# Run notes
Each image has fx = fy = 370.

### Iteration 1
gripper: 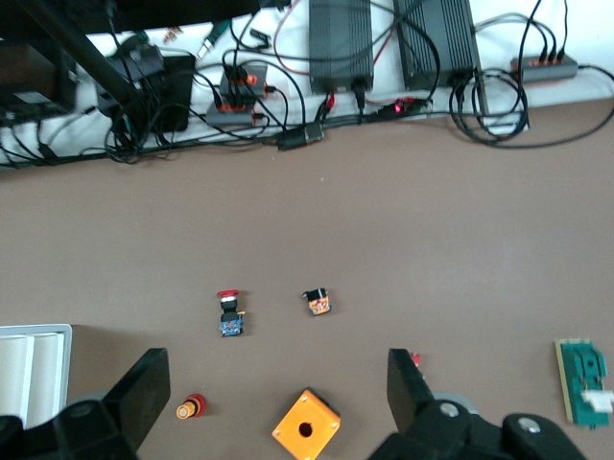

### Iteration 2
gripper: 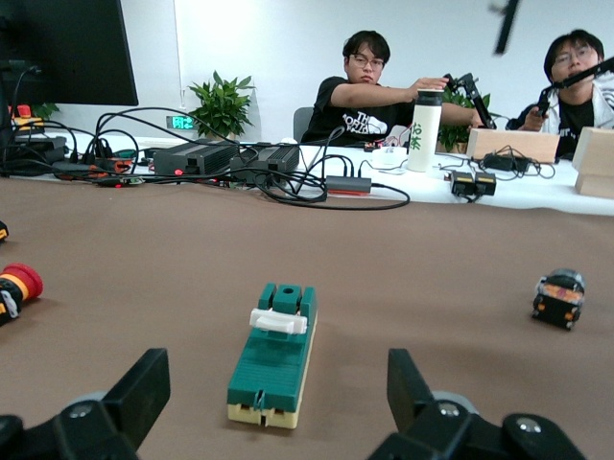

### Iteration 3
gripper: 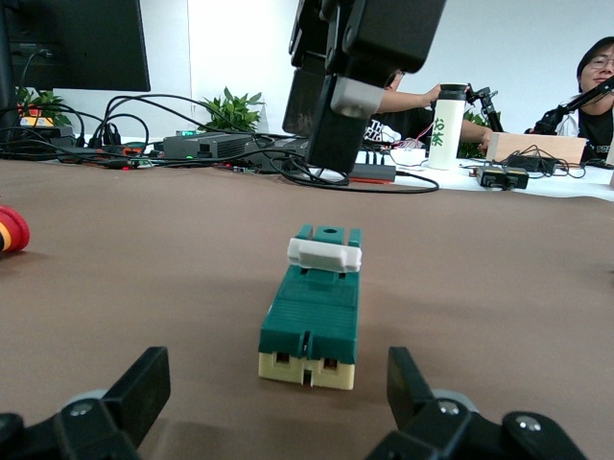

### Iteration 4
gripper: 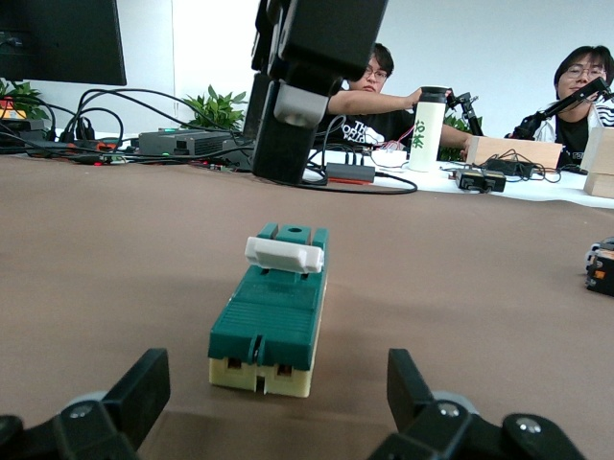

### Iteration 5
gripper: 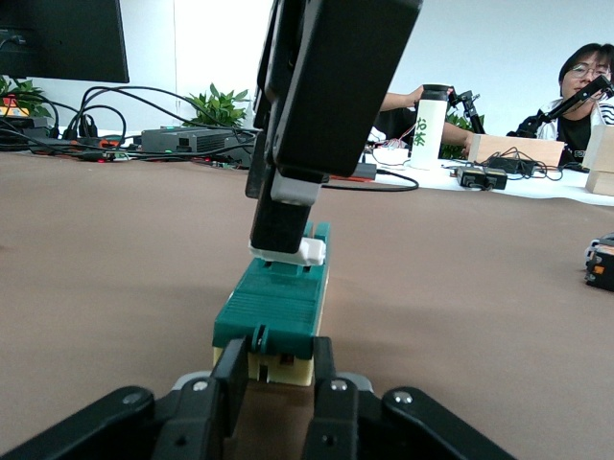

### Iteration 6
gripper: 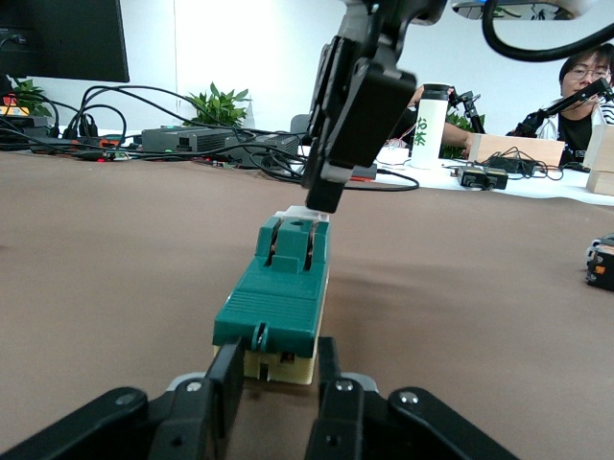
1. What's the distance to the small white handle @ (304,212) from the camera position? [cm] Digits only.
26.4
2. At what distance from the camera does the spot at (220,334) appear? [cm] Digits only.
16.0
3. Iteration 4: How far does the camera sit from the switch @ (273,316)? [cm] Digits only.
17.0
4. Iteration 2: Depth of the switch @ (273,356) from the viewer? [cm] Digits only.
25.4
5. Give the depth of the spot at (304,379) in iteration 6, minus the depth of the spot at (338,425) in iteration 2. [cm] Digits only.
-7.8
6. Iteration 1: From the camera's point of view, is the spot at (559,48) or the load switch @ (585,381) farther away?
spot at (559,48)
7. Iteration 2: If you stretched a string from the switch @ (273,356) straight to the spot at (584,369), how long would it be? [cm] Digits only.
25.0
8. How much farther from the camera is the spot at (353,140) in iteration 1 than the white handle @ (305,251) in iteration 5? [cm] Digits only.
52.4
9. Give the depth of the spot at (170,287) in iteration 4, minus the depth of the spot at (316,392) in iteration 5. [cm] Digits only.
12.5
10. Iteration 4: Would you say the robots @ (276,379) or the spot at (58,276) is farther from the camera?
spot at (58,276)
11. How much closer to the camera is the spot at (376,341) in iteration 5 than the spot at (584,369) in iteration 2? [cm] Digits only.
9.2
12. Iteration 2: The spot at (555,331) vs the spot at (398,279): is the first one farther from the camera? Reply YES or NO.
NO
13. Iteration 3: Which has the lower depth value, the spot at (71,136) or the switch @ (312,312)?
switch @ (312,312)
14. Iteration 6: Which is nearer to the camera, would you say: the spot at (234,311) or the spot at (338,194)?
spot at (234,311)
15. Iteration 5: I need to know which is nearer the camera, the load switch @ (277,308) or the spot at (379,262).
load switch @ (277,308)
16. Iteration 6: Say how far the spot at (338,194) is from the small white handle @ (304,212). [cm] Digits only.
2.9
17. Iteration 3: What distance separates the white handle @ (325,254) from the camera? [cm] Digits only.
19.0
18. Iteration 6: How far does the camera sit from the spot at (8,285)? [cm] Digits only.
23.0
